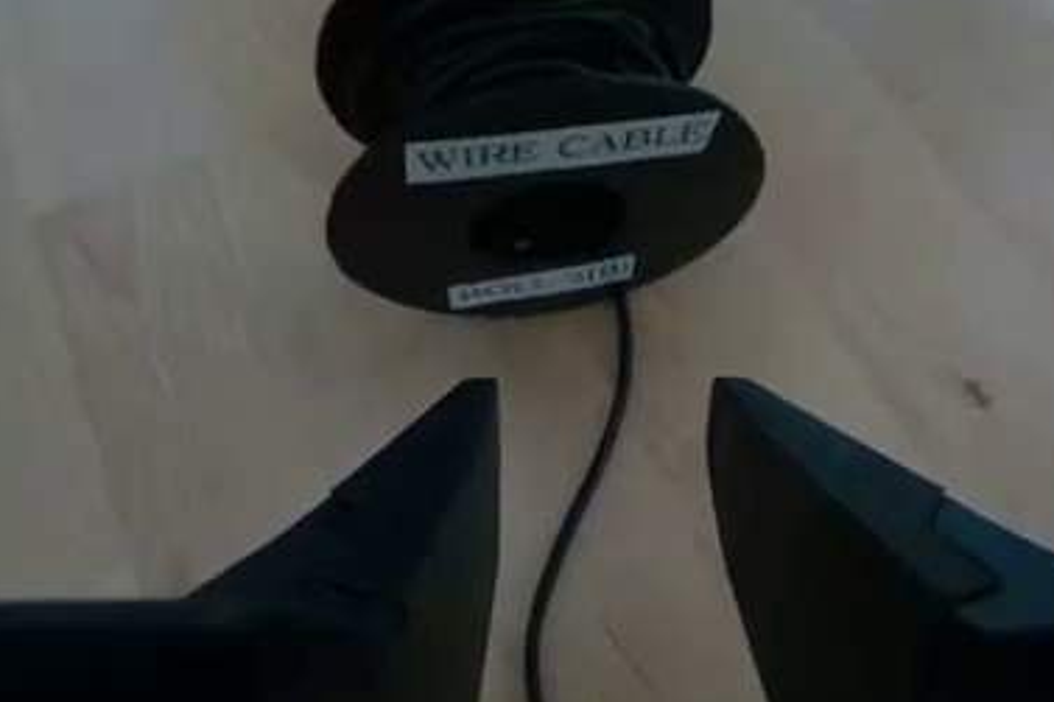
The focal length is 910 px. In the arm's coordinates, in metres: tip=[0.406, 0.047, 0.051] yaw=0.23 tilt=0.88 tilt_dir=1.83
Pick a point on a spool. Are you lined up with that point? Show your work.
Spool: at (554, 174)
Where the gripper would land if it went straight down: (596, 523)
Offset right in the image ≈ -0.007 m
Offset up in the image ≈ 0.037 m
Image right, in the arm's axes = (cos(yaw), sin(yaw)) = (cos(0.23), sin(0.23)) = (0.974, 0.228)
Image up, in the arm's axes = (-sin(yaw), cos(yaw)) = (-0.228, 0.974)
Move = offset right × image right + offset up × image up = -0.007 × (0.974, 0.228) + 0.037 × (-0.228, 0.974) = (-0.015, 0.034) m
Goal = tip + move = (0.406, 0.047) + (-0.015, 0.034) = (0.391, 0.081) m
Length of the move = √((-0.015)² + 0.034²) = 0.037 m
Lined up (within 0.02 m)? 0.037 ≥ 0.02, so no
